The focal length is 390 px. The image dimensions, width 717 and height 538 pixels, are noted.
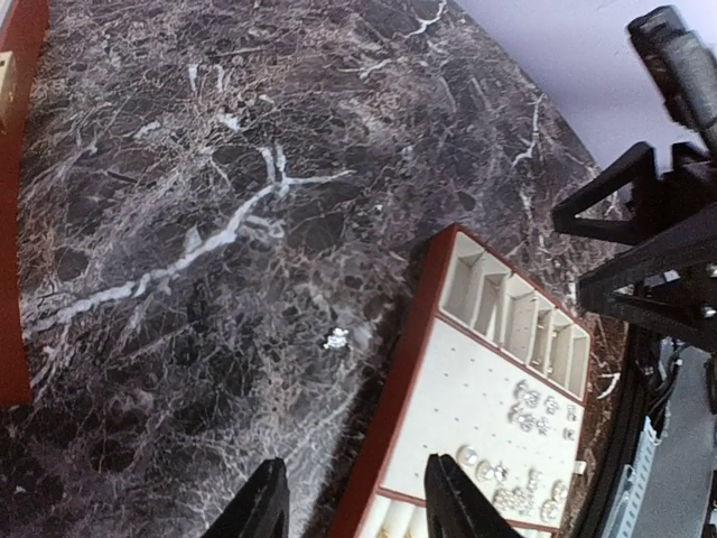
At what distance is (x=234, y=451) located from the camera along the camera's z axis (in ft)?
0.489

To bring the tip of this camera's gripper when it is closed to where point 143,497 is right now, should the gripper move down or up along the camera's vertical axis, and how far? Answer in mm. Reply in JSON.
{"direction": "down", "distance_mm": 39}

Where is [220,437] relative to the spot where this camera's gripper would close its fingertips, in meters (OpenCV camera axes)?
(-0.058, 0.017, 0.056)

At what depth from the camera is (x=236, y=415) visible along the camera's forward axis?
0.507 feet

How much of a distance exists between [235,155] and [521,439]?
0.225 metres

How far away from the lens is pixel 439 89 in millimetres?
302

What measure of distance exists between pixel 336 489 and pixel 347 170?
17.4cm

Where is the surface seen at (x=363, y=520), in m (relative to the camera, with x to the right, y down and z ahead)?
(0.006, 0.107, 0.141)

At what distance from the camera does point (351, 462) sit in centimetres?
17.0

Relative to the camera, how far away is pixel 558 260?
303mm

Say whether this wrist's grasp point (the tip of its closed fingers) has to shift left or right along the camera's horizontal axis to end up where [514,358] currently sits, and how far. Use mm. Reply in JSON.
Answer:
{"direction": "right", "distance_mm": 95}

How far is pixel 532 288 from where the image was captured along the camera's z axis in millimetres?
237

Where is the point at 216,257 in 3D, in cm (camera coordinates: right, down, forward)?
(-6.2, -0.6, 17.3)

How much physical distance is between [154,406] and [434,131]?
0.257 meters

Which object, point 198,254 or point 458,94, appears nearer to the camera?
point 198,254

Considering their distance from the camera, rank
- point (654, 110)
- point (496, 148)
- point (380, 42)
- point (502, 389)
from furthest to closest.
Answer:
point (654, 110), point (496, 148), point (380, 42), point (502, 389)

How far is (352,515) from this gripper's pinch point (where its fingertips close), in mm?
76

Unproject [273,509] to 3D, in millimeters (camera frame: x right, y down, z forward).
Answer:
(-19, 59, 81)

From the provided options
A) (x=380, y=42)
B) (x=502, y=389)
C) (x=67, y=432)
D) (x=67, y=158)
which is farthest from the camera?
(x=380, y=42)

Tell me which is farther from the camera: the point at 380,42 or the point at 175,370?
the point at 380,42

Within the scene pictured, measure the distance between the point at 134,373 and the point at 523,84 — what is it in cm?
47.7

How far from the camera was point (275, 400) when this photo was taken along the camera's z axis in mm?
164

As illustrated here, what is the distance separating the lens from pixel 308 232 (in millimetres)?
199

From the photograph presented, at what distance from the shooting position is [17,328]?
11.6cm

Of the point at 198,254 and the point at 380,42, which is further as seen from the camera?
the point at 380,42

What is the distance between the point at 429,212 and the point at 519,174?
13.1cm

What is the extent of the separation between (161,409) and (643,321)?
0.212 metres
